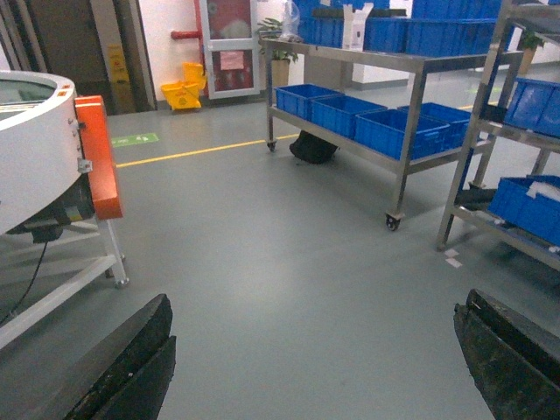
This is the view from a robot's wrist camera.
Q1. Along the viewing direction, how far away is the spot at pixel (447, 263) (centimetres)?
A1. 177.0 centimetres or so.

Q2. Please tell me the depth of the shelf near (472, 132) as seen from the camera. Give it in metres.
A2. Close to 1.527 metres.

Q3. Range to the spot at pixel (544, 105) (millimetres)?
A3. It's about 1325 millimetres away.

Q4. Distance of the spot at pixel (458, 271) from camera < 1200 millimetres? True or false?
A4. false

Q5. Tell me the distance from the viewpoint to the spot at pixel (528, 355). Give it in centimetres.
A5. About 7.6 centimetres from the camera.

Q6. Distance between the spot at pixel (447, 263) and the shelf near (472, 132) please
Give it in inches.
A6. ~25.5 inches

